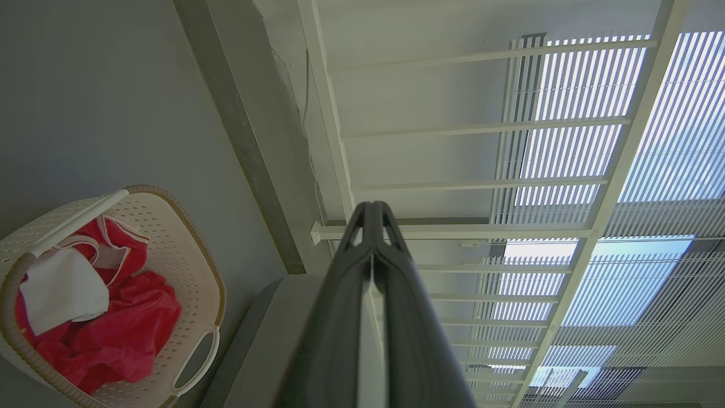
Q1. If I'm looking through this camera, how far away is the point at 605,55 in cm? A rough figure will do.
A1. 75cm

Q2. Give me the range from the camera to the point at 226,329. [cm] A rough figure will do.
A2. 68cm

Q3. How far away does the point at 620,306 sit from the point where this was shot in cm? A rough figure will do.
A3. 132cm

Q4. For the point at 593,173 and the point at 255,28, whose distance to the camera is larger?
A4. the point at 593,173

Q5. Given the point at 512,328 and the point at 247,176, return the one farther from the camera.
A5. the point at 512,328

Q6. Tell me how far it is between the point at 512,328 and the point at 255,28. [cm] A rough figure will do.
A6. 164cm

